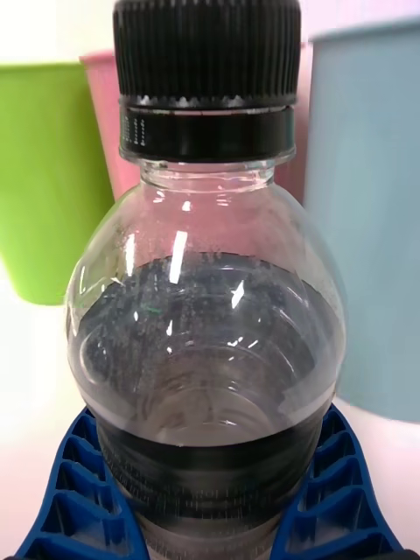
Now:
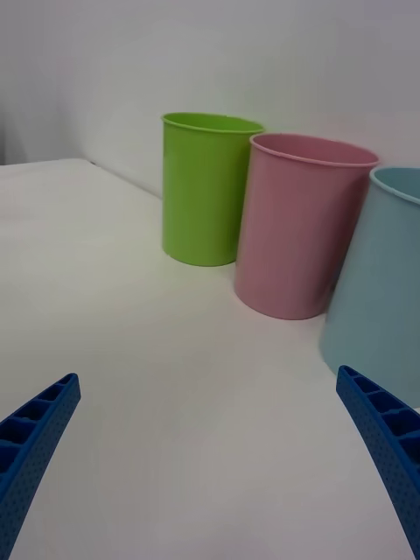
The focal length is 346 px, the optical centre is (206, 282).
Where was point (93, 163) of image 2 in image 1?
out of view
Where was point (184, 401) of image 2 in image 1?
out of view
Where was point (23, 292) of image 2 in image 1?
out of view
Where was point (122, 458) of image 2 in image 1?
out of view
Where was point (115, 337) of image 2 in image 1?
out of view
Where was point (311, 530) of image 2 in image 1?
out of view
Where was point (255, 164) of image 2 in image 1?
[96, 95]
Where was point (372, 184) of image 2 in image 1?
[325, 42]
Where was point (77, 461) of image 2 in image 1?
out of view
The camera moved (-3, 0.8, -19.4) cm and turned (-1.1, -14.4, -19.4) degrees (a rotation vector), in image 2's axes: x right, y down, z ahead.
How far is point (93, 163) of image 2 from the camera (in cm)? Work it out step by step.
In image 1: out of view, so can't triangulate
Depth by eye ≈ 104.3 cm
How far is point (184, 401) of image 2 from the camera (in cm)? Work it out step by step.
In image 1: out of view, so can't triangulate
Depth by eye ≈ 35.8 cm
